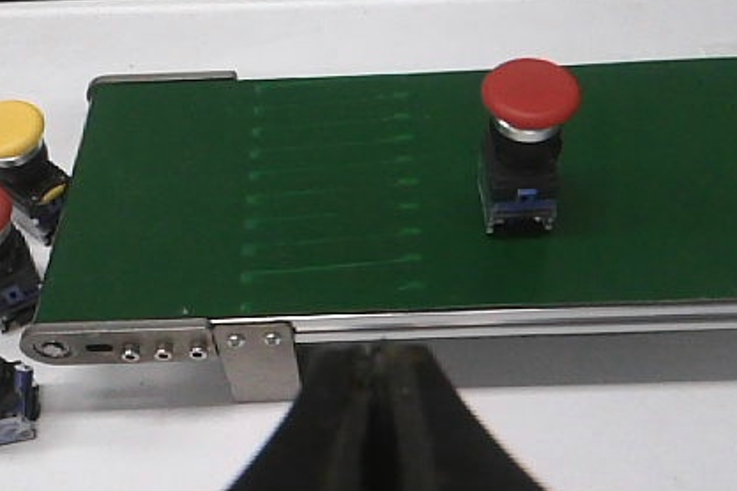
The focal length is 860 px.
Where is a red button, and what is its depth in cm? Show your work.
Pixel: (532, 94)
Opposite edges: (483, 94), (580, 94)
Size in the image = 580 - 483 = 97 px
Physical size ~ 3.8 cm
Distance = focal length * physical size / size in the image = 860 * 3.8 / 97 = 33.7 cm
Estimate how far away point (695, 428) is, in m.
0.402
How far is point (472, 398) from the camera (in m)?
0.416
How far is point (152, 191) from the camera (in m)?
0.414
